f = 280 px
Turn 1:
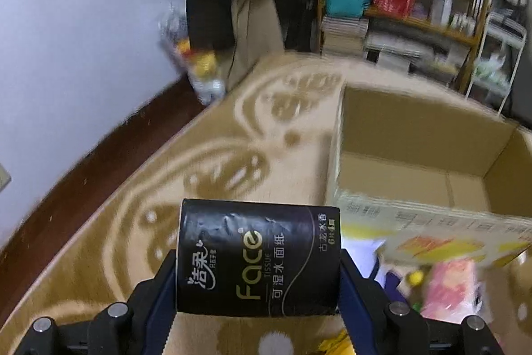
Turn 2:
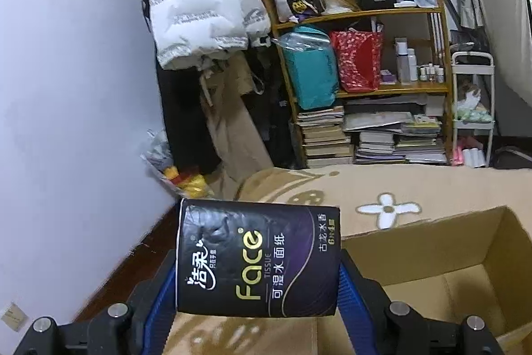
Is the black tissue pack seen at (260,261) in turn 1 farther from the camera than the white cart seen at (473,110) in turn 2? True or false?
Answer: false
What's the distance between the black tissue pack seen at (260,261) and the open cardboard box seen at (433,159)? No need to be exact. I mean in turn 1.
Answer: 0.32m
